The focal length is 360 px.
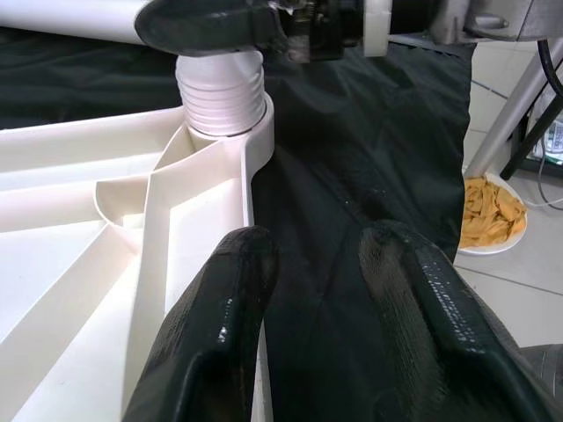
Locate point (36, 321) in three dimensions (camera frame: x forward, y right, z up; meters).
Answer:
(0.148, -0.105, -0.046)

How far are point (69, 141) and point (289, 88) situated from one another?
17.4 cm

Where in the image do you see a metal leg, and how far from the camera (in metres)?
(514, 101), 0.775 metres

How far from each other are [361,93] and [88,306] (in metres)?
0.251

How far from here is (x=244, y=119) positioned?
20.6cm

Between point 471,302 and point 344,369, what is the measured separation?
0.127m

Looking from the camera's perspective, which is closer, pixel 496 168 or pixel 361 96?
pixel 361 96

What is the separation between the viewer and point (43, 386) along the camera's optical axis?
0.490 feet

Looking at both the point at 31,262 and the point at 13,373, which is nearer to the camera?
the point at 13,373

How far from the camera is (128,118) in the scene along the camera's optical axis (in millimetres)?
216

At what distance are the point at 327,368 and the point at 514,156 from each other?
0.973 metres

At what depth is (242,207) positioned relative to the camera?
20.3cm

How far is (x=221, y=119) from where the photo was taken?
0.201 metres

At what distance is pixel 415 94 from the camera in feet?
0.984

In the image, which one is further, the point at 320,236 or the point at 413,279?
the point at 320,236

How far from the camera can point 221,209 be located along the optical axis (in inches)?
8.13

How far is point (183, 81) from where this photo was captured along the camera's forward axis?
191mm

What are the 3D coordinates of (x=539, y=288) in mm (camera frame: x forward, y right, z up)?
(854, 608, -188)
